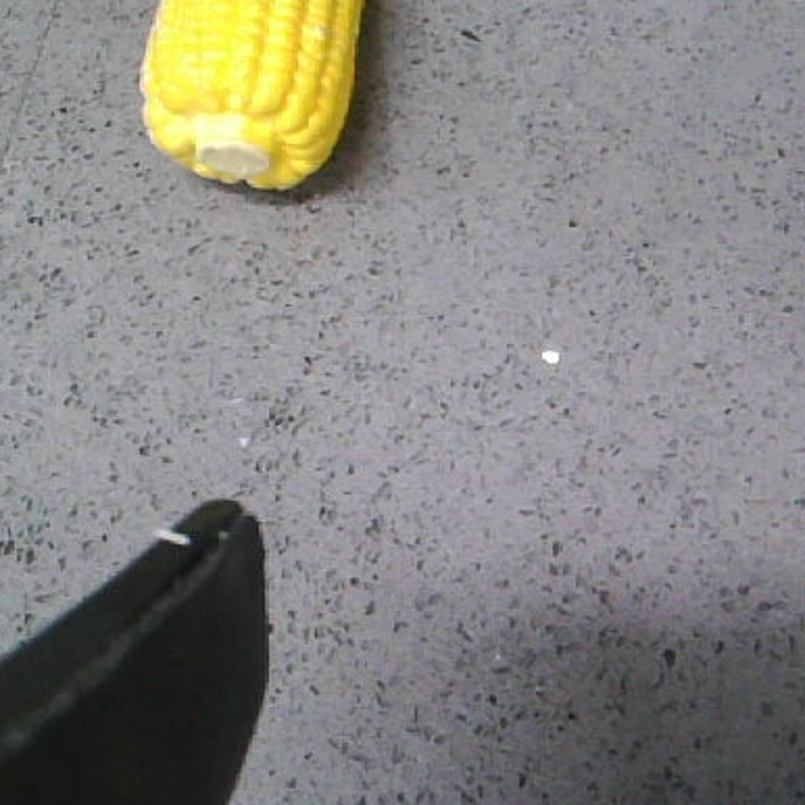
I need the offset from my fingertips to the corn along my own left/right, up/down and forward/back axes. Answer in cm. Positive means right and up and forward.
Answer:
-7.1, 3.8, 15.4
